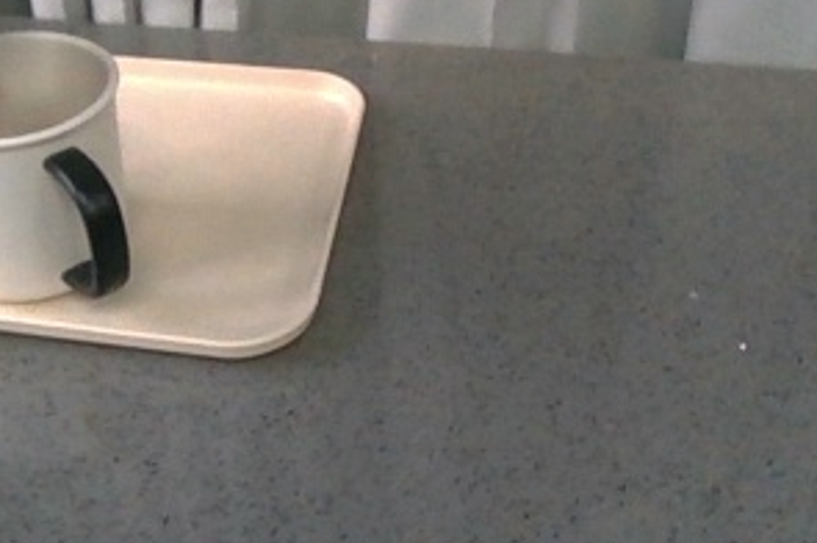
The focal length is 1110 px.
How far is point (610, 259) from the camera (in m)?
0.497
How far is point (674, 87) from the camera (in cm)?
63.5
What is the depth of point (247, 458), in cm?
40.0
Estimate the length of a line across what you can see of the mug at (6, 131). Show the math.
Physical span ≈ 12.2 cm
Opposite edges: (0, 38), (17, 301)
Apparent span = sqrt((17 - 0)^2 + (301 - 38)^2) = 264 px
